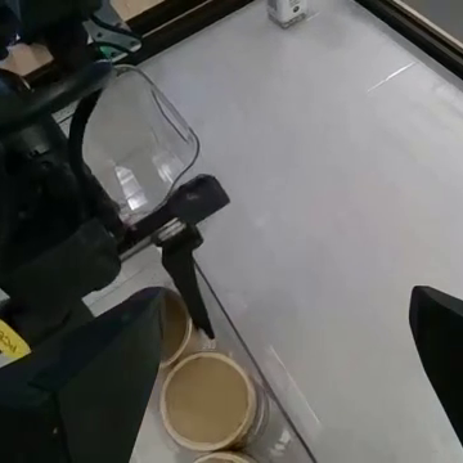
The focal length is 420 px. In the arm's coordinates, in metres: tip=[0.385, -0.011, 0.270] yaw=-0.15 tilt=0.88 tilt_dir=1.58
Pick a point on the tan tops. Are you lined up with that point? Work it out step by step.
Tan tops: pixel (210, 394)
Where the gripper would land if lowered vertically: (324, 412)
Offset right in the picture ≈ -0.070 m
Offset up in the picture ≈ 0.003 m
Picture right, in the arm's axes = (cos(yaw), sin(yaw)) = (cos(-0.15), sin(-0.15)) = (0.989, -0.149)
Picture up, in the arm's axes = (-sin(yaw), cos(yaw)) = (0.149, 0.989)
Move = offset right × picture right + offset up × picture up = -0.070 × (0.989, -0.149) + 0.003 × (0.149, 0.989) = (-0.069, 0.013) m
Goal = tip + move = (0.385, -0.011) + (-0.069, 0.013) = (0.316, 0.002) m
Length of the move = √((-0.069)² + 0.013²) = 0.070 m
Lined up (within 0.02 m)? 0.070 ≥ 0.02, so no
